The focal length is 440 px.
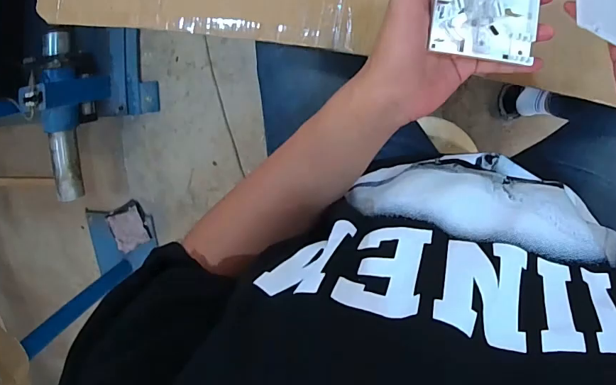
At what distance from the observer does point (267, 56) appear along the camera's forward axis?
59.3 cm

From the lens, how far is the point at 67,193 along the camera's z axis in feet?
4.297

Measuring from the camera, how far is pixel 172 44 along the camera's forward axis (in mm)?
1357

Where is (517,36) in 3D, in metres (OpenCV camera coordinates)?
(0.162, -0.126, 0.301)

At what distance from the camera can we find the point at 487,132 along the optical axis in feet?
3.830

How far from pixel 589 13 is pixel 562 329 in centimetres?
24.4

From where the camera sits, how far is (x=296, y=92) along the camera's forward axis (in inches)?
21.09

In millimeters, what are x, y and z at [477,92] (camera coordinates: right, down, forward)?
(465, -281, 1123)

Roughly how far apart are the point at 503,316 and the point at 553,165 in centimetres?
35.8

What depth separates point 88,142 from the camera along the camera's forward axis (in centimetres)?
151.2

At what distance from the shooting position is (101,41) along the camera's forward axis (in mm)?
1318

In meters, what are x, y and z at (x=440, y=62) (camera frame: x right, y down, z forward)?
(0.104, -0.105, 0.328)

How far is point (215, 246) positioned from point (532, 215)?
0.854 feet

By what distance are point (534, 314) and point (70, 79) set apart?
145.3 centimetres

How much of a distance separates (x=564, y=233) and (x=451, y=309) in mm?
136

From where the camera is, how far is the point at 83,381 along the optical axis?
1632mm

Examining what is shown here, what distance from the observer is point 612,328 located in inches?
8.09
